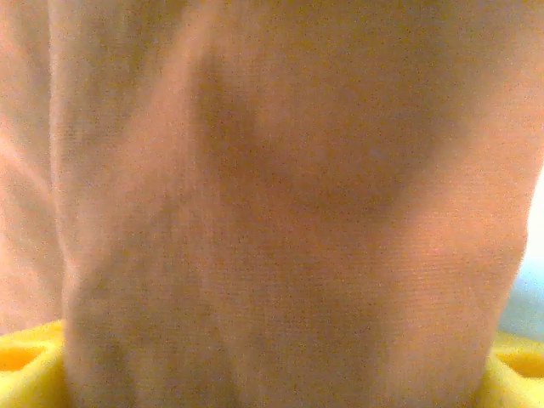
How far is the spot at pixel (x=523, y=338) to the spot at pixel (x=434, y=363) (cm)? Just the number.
3.0
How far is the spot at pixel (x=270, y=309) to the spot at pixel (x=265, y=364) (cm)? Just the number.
1.0
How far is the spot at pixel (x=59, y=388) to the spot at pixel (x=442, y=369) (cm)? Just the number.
7.3
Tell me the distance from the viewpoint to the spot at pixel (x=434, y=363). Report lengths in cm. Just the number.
6.1
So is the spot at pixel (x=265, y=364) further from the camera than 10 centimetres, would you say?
no
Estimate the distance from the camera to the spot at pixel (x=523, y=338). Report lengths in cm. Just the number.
7.4
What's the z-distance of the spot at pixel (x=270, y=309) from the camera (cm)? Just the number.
6.0
